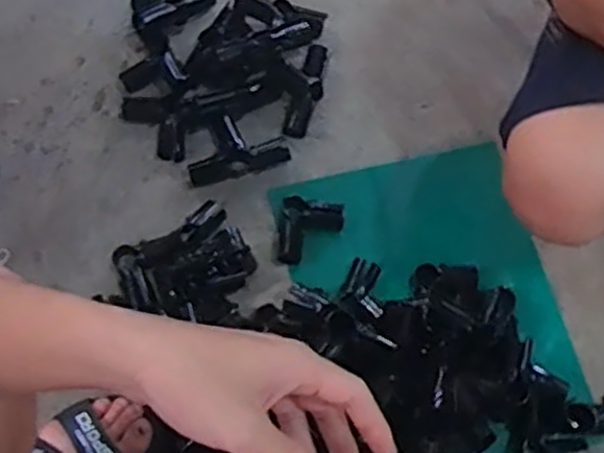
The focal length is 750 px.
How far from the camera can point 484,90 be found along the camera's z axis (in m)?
1.035

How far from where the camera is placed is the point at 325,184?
979mm

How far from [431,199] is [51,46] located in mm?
547

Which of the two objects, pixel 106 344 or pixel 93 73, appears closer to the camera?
pixel 106 344

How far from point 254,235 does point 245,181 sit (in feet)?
0.238

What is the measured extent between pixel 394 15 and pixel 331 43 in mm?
110

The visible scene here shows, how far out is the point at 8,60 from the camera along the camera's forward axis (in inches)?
39.34

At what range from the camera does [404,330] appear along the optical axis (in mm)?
790

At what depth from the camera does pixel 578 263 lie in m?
0.974

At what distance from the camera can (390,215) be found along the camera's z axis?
0.984 m

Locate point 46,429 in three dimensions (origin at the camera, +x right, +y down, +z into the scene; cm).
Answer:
(-27.4, 21.8, 81.2)

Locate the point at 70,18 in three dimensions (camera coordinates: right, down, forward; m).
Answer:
(-0.317, -0.285, 1.036)

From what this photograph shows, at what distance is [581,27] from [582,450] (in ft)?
1.583

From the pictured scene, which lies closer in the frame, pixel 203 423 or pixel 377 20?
pixel 203 423

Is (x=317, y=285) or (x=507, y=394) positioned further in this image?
(x=317, y=285)

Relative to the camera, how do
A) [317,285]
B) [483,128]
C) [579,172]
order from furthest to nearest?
[483,128], [317,285], [579,172]

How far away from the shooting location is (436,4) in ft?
3.586

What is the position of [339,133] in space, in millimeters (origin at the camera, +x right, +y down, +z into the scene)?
(50, -124, 1000)

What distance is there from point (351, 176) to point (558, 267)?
11.64 inches

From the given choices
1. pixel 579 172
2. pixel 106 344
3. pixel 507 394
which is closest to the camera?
pixel 106 344

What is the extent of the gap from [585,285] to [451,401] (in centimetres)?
30.4

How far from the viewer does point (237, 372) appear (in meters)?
0.402

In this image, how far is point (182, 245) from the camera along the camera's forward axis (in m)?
0.911
